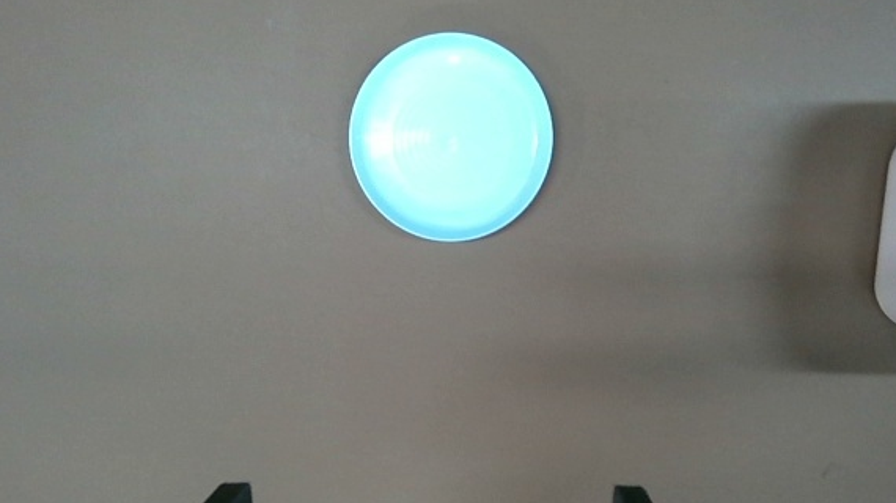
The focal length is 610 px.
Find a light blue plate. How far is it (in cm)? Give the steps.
Location: (450, 118)
Endpoints: (451, 33), (451, 241)
Span in the image = 241 - 33 = 208 px
True span: about 18.6 cm
Distance from the camera = focal length * true span / span in the image = 610 * 18.6 / 208 = 54.5 cm
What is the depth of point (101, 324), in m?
0.609
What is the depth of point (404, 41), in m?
0.560
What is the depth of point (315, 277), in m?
0.596
